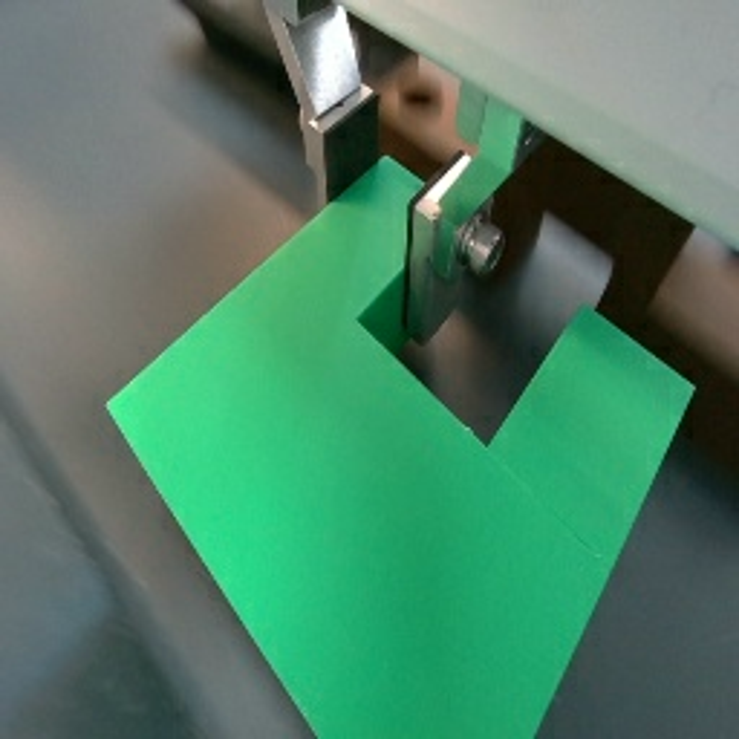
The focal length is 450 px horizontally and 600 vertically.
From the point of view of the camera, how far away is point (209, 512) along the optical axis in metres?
0.104

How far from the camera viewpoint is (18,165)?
21.7 centimetres

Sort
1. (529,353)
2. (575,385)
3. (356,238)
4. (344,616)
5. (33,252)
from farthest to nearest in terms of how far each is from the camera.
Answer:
(33,252) → (529,353) → (356,238) → (575,385) → (344,616)

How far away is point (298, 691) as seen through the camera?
0.290ft

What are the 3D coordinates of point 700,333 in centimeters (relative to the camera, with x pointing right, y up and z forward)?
(10.1, 0.8, 13.2)

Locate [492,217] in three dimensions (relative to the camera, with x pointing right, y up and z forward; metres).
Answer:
(0.049, 0.042, 0.167)

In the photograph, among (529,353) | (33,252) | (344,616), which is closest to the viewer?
(344,616)

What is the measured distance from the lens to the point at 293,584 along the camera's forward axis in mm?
97

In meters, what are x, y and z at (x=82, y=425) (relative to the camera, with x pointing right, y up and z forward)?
(-0.096, -0.015, 0.154)

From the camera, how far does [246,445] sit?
4.36 inches

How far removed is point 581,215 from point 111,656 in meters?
0.164

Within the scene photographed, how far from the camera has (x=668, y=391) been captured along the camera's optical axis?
0.114 m

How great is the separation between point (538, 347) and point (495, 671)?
101mm

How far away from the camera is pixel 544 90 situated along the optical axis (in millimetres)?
69

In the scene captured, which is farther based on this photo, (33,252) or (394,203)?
(33,252)

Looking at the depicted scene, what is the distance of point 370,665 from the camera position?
0.090 meters

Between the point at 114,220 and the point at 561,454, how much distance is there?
194mm

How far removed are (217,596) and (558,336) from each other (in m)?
0.136

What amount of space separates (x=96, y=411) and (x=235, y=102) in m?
0.147

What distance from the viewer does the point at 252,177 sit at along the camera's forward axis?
21.2 cm

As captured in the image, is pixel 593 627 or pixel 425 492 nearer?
pixel 425 492

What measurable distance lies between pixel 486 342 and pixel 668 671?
0.092m

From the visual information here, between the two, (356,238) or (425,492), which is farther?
(356,238)
